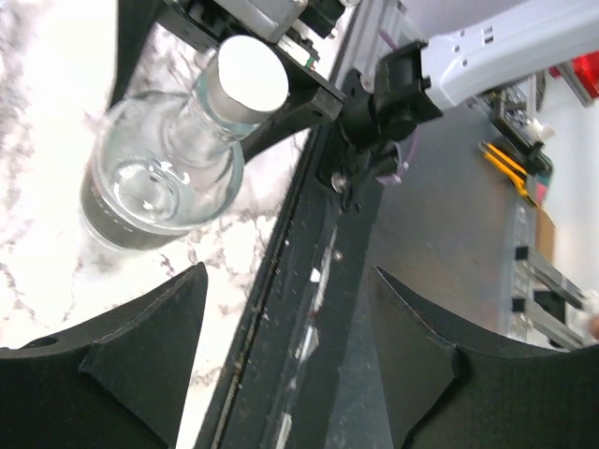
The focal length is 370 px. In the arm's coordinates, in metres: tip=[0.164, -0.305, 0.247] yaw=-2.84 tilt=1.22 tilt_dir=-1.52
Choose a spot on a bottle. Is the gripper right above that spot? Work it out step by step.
Bottle: pixel (165, 170)
Going straight down, the gripper lands at: (153, 305)
Offset right in the image ≈ -0.035 m, after correcting for the viewing angle (in raw pixels, the point is right of the landing spot)
Offset up in the image ≈ 0.064 m
Image right, in the arm's axes = (cos(yaw), sin(yaw)) = (cos(-2.84), sin(-2.84)) = (-0.955, -0.297)
Image up, in the arm's axes = (-sin(yaw), cos(yaw)) = (0.297, -0.955)
Move = offset right · image right + offset up · image up = -0.035 · (-0.955, -0.297) + 0.064 · (0.297, -0.955) = (0.052, -0.051) m
Target = tip + move = (0.164, -0.305) + (0.052, -0.051) = (0.216, -0.356) m
Distance to move = √(0.052² + (-0.051)²) = 0.073 m
Lined up (within 0.02 m)? 0.073 ≥ 0.02, so no
